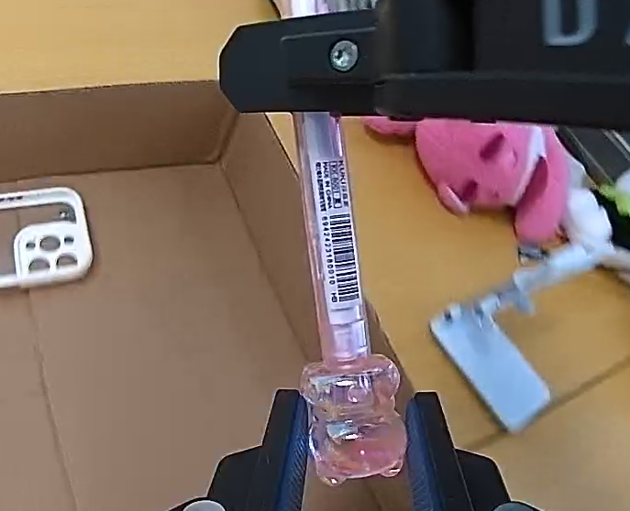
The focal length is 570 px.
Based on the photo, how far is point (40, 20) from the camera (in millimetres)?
552

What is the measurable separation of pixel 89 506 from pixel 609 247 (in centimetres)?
53.2

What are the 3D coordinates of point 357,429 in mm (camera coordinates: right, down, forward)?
(10, 41, 127)

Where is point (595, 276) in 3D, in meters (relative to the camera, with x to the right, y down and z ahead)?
(0.313, 0.023, 0.579)

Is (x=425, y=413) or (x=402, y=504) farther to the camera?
(x=402, y=504)

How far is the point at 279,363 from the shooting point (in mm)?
393

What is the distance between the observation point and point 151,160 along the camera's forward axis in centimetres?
45.6

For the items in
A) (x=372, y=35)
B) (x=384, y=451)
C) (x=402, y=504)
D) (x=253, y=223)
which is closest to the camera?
(x=372, y=35)

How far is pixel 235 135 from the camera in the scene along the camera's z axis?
462 millimetres

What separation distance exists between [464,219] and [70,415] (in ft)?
1.433

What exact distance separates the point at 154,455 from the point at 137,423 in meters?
0.023

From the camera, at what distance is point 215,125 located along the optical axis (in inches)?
17.73

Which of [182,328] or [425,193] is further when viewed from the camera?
[425,193]

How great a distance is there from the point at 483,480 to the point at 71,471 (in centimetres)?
28.0

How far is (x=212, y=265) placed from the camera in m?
0.426

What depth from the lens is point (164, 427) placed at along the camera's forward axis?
1.090 ft

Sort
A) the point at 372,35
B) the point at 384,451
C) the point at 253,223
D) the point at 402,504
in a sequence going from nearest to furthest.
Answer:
the point at 372,35 → the point at 384,451 → the point at 402,504 → the point at 253,223

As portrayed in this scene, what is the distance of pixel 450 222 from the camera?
1.891ft

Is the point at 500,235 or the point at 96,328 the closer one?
the point at 96,328

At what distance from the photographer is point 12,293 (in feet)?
1.124

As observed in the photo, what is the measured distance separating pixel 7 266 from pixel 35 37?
31.4 cm

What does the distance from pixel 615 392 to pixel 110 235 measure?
46.0cm

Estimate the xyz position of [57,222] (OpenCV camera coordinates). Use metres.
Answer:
(-0.188, -0.023, 0.383)
